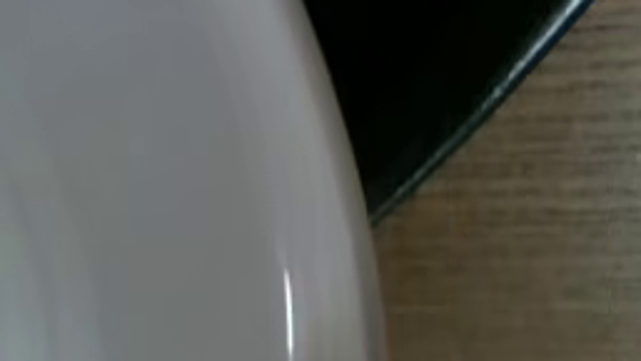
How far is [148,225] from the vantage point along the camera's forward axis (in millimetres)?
95

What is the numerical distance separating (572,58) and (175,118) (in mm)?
45

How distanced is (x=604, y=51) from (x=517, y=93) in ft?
0.034

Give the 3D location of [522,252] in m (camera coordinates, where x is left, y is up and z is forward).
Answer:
(-0.026, -0.010, 0.108)

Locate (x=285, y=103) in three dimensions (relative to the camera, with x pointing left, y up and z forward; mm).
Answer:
(4, 8, 89)

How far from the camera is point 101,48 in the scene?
9.0 cm

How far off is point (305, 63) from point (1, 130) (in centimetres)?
3.7

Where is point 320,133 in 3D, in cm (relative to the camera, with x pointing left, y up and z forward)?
(0.0, 0.5, 8.9)

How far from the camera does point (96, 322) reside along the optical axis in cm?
10.0

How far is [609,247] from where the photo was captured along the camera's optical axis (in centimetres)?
10.6

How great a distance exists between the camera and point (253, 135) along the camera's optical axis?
0.090 m

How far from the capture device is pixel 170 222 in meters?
0.095

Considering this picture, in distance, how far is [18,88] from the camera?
9.3cm

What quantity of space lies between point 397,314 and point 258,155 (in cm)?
3.8

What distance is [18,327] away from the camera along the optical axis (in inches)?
4.01

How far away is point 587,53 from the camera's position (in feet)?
0.308
